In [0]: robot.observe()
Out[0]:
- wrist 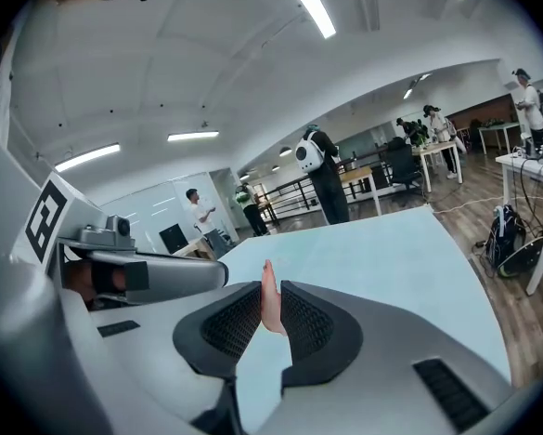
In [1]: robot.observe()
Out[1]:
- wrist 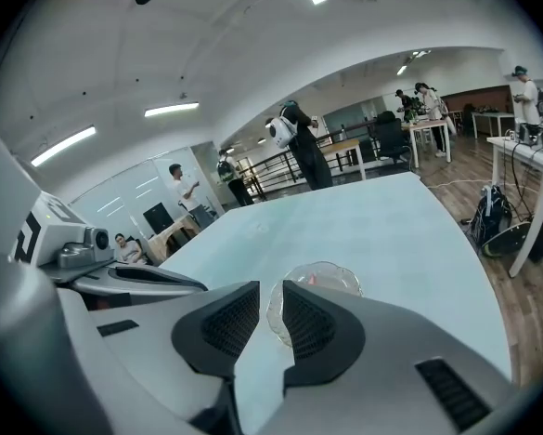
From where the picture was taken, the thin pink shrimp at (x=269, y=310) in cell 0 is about 0.3ft away.
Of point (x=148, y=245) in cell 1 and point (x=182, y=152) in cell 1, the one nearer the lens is point (x=148, y=245) in cell 1.
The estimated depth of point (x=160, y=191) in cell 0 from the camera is 9.1ft.
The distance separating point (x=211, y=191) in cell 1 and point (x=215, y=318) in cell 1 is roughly 13.4ft.
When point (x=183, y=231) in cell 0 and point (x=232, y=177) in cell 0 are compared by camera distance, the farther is point (x=232, y=177) in cell 0.
